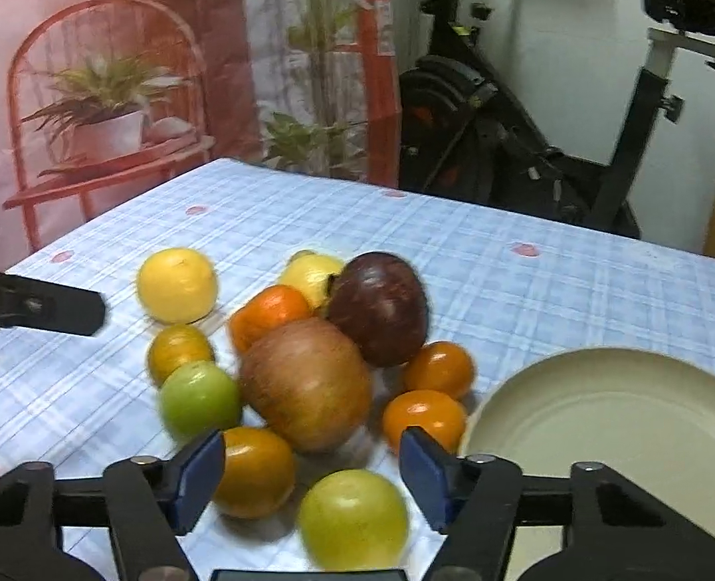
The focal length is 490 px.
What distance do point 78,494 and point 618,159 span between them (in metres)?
1.080

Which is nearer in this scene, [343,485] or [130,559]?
[130,559]

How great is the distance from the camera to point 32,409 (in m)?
0.271

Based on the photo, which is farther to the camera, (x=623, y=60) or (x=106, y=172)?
(x=623, y=60)

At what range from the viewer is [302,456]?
247 millimetres

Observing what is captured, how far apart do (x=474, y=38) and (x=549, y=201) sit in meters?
0.446

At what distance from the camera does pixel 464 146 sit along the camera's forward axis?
1.242 m

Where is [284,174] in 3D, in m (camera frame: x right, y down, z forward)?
(-0.094, -0.152, 0.635)

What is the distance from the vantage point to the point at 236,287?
15.54 inches

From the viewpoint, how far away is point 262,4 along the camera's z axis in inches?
36.94

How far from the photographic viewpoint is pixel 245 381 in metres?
0.227

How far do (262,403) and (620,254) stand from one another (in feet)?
1.233

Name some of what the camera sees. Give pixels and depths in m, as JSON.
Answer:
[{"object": "plate", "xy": [646, 441], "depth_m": 0.237}, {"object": "yellow-green fruit", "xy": [353, 519], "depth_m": 0.173}]

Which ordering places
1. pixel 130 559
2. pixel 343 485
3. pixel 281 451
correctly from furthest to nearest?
pixel 281 451
pixel 343 485
pixel 130 559

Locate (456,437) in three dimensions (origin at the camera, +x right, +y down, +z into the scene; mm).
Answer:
(48, 69, 228)

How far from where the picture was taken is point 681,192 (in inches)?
41.74

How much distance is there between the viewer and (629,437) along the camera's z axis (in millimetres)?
241

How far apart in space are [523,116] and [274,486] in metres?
1.092
